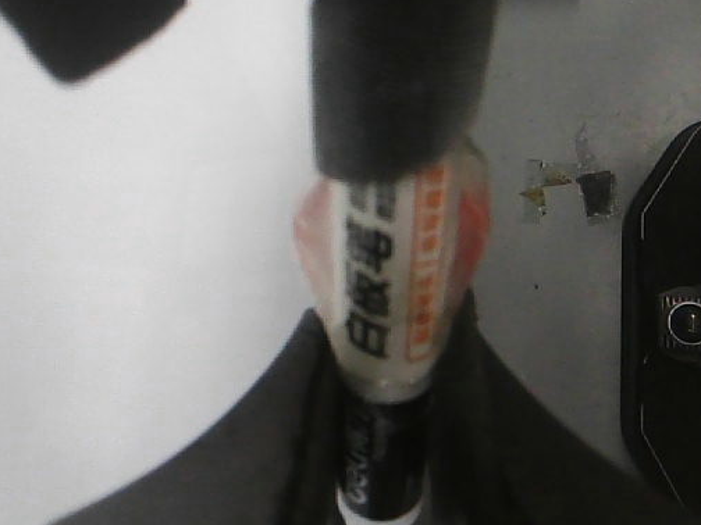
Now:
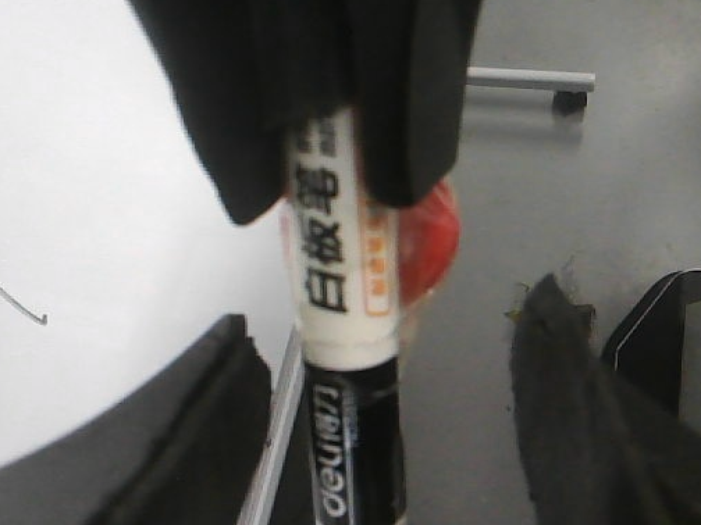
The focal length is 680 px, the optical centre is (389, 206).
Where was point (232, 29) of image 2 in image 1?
moved
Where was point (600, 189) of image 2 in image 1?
[605, 45]
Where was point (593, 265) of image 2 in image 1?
[606, 129]
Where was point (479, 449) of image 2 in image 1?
[512, 330]
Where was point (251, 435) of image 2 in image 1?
on the gripper
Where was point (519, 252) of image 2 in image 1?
[527, 126]
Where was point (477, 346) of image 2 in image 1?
[497, 230]
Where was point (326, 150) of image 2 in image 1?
moved
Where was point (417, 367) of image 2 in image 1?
hidden
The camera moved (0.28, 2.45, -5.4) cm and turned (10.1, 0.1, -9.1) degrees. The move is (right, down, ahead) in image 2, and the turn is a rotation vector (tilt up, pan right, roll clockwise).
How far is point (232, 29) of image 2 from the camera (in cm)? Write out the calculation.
Same point in image 1: it moved, so can't triangulate
Depth by eye ≈ 7.3 cm
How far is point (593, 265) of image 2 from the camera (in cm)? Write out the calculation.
Same point in image 1: (606, 129)
Lens distortion: small
Without the rotation = (606, 129) rotated by (-10.1, -0.1, 9.1) degrees = (605, 284)
Disparity in y = 284 - 265 = 19 px
Pixels from centre = 284 - 206 = 78 px
Depth = (focal length × move down - pixels from centre × move ahead) / disparity = (680 × 2.45 - 78 × (-5.4)) / 19 = (1666 - (-421.2)) / 19 = 2087.2 / 19 = 109.9 cm
